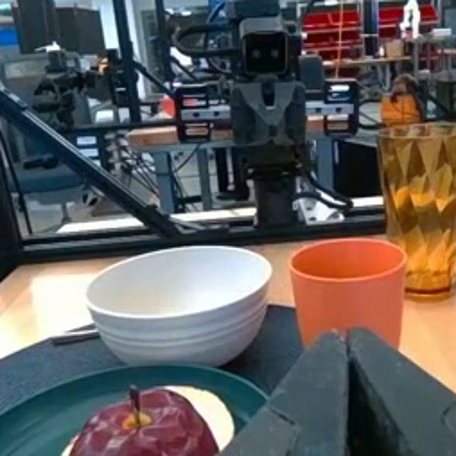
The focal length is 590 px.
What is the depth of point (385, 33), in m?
5.152
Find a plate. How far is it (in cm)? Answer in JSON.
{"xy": [17, 446], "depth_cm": 37.8}
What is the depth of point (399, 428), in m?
0.069
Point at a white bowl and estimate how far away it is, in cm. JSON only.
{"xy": [192, 293], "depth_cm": 54.6}
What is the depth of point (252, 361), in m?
0.478
